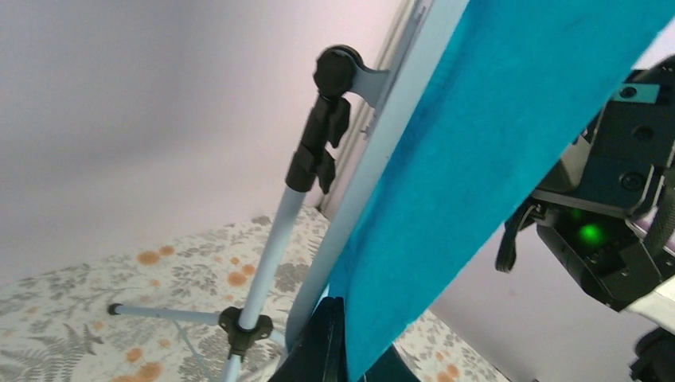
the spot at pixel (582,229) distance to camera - 9.5 inches
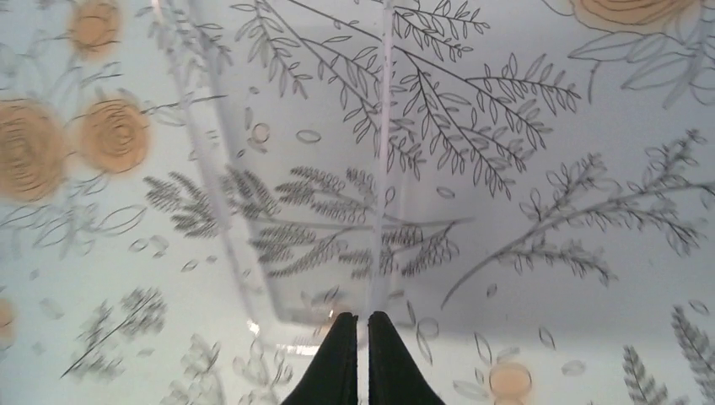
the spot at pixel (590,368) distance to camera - 4.3 inches
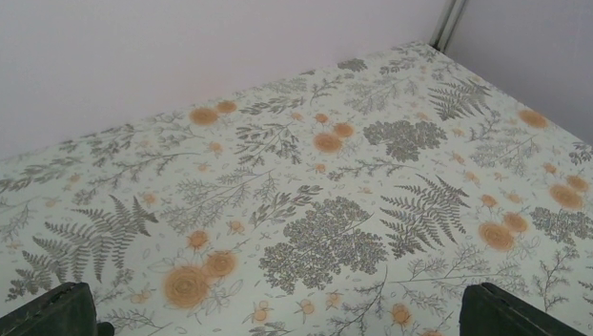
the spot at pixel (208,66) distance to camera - 22.6 inches
